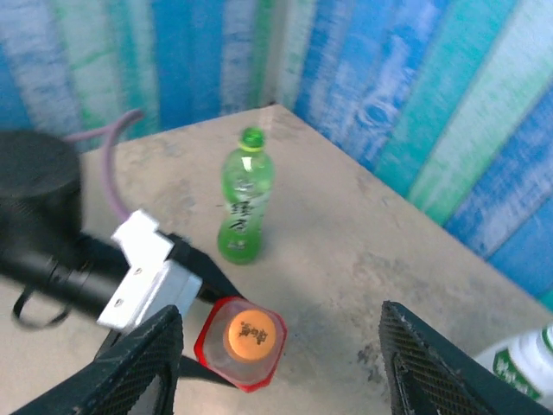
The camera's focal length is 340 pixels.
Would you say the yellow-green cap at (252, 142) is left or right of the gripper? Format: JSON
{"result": "left"}
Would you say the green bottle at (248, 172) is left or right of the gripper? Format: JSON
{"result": "left"}
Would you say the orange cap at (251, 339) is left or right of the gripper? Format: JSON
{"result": "left"}
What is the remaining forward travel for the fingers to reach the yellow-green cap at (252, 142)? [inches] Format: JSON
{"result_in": 12.2}
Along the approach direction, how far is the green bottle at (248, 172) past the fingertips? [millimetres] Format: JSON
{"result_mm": 307}
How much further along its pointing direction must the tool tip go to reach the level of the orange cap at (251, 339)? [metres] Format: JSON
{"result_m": 0.067}
